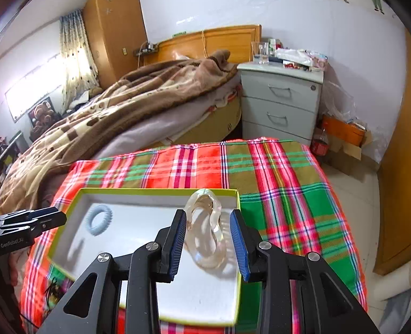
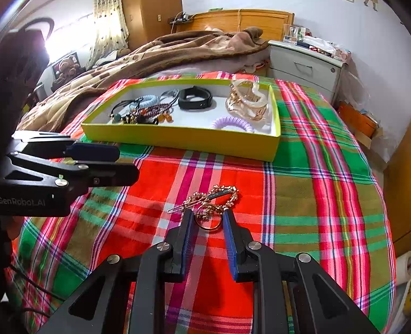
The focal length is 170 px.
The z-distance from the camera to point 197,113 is 23.3 cm.
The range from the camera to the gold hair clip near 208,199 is 13.8 cm.
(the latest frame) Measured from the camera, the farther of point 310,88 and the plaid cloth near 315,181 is point 310,88.
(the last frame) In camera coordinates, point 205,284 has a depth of 9.3 cm.
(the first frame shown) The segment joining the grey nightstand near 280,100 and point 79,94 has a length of 257.5 cm.
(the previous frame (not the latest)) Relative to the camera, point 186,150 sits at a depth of 30.9 cm.
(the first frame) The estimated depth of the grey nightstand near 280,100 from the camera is 65.4 cm.
